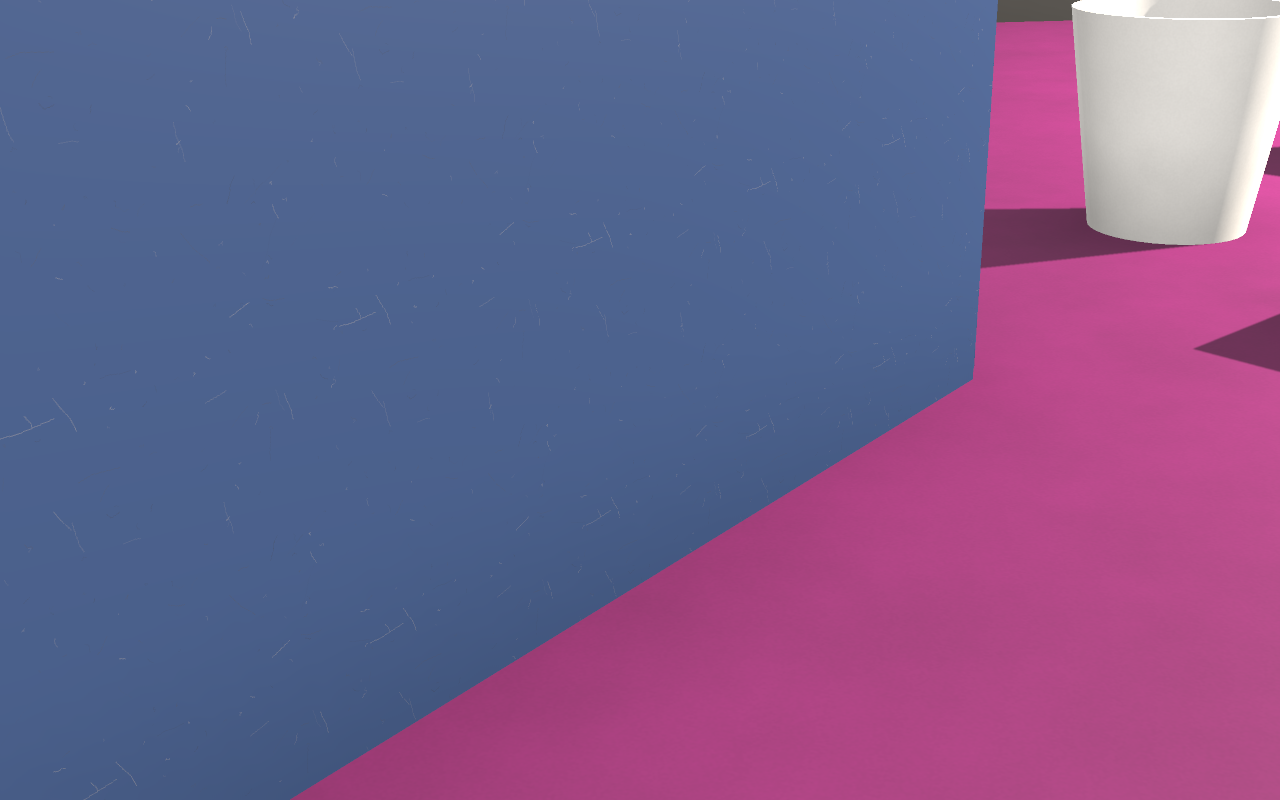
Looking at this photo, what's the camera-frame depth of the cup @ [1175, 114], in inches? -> 19.1
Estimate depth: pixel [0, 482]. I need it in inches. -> 6.9
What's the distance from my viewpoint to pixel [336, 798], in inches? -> 8.8
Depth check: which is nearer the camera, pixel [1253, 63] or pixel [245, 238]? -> pixel [245, 238]
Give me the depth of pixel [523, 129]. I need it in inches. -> 9.2
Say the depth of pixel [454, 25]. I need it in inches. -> 8.5
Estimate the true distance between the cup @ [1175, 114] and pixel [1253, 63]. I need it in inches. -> 1.1
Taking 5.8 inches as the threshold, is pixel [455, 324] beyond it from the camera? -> yes
